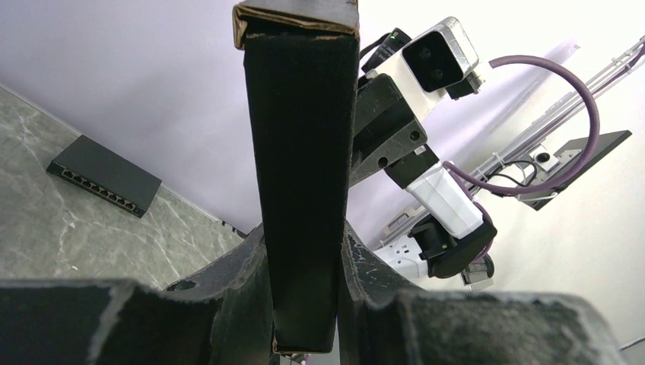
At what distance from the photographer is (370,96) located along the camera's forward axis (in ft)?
0.791

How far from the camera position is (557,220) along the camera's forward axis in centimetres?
121.7

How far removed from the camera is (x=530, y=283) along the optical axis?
4.638 ft

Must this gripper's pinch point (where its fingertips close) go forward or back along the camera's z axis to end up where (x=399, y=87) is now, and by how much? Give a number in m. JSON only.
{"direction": "forward", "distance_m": 0.114}

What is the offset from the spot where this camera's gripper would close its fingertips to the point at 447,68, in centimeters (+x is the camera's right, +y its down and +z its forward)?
(9.9, -10.3, 9.1)

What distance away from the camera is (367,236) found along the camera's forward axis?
36.08 inches

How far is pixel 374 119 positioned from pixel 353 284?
19.8 centimetres

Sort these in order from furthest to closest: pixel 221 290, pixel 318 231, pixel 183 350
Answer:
pixel 318 231, pixel 221 290, pixel 183 350

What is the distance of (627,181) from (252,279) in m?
1.539

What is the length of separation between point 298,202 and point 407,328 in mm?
61

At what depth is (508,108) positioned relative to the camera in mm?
803

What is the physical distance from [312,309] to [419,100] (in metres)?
0.202

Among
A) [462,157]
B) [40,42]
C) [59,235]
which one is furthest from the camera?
[462,157]

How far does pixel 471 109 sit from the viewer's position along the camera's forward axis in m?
0.786

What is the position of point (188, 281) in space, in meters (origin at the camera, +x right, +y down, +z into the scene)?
(-0.032, 0.023, 0.078)

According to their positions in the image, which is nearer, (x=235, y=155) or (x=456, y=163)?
(x=235, y=155)

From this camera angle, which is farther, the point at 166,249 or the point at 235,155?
the point at 235,155

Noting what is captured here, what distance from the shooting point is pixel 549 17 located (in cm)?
69.9

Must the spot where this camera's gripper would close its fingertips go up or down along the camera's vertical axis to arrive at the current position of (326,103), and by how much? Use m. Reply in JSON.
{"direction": "up", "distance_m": 0.037}

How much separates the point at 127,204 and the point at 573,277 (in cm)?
174.1

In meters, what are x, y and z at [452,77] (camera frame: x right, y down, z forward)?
(0.097, -0.079, 0.243)

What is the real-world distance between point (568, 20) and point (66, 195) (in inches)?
40.82

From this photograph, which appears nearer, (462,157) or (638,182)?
(462,157)

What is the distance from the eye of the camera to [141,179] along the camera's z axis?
2.065ft

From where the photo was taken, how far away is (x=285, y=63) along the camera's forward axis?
72 millimetres

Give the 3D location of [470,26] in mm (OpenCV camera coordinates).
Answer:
(311, -330, 681)

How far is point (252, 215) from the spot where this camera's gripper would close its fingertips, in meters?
0.691
